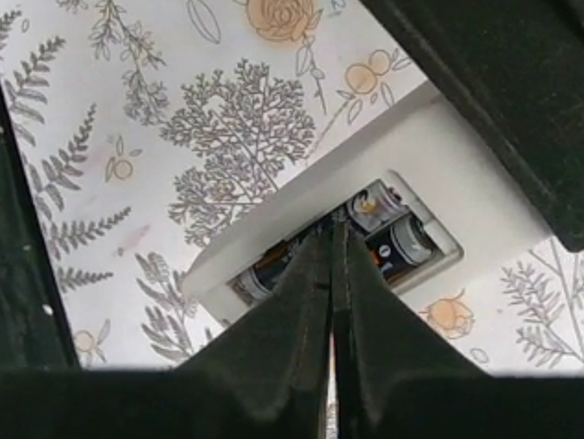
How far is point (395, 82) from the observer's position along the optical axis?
285mm

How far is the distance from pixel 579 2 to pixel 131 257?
9.13 inches

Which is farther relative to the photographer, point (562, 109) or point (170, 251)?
point (170, 251)

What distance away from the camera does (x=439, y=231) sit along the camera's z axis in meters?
0.139

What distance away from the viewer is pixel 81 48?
286 millimetres

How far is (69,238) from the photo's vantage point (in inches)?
11.78

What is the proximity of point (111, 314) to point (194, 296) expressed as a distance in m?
0.152

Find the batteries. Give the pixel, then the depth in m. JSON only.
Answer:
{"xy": [382, 225], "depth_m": 0.142}

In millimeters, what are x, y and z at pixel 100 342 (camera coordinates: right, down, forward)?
(-78, 49, 307)

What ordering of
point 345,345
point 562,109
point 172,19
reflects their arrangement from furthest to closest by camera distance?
point 172,19, point 562,109, point 345,345

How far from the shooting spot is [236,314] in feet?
0.536

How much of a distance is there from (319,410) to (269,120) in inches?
8.63

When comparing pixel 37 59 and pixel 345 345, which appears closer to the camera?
pixel 345 345

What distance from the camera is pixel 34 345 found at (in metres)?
0.312

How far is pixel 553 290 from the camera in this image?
0.981 ft

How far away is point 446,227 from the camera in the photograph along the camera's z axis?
0.447ft

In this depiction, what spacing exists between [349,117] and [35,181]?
12.8cm

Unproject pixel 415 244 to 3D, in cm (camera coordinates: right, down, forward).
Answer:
(2.4, 0.5, 14.3)
